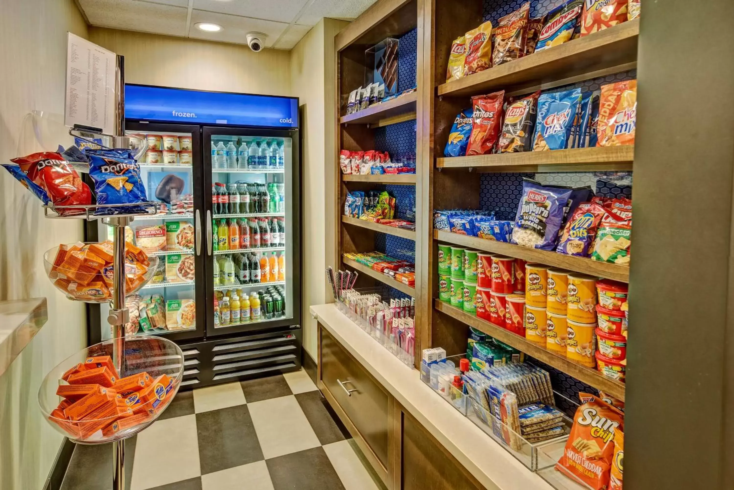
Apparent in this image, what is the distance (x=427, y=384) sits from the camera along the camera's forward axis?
214 centimetres

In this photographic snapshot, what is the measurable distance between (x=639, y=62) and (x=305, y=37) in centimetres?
352

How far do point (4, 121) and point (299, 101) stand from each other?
7.99 feet

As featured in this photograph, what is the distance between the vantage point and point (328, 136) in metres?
3.43

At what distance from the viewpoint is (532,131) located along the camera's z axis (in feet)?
5.70

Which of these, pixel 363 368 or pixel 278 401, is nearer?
pixel 363 368

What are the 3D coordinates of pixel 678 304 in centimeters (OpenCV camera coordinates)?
(40, 8, 59)

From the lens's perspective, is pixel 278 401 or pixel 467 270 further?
pixel 278 401

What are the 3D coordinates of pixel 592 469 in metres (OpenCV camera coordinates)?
(0.68, 0.67, 1.38)

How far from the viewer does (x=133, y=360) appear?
1.79 m

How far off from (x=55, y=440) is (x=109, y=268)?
4.38 ft

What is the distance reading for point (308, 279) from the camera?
155 inches

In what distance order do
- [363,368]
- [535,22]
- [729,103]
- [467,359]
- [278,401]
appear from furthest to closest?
[278,401]
[363,368]
[467,359]
[535,22]
[729,103]

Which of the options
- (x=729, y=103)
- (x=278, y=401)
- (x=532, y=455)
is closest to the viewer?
(x=729, y=103)

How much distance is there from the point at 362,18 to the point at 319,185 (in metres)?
1.23

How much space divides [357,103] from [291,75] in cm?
132

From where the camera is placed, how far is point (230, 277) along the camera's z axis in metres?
3.96

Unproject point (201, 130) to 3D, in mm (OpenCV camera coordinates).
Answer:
(-1268, -881, 3527)

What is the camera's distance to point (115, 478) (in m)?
1.71

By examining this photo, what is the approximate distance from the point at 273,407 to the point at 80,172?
2217 millimetres

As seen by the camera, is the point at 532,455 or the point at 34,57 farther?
the point at 34,57

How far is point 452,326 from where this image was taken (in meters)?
2.32

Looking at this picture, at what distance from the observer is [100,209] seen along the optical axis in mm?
1563
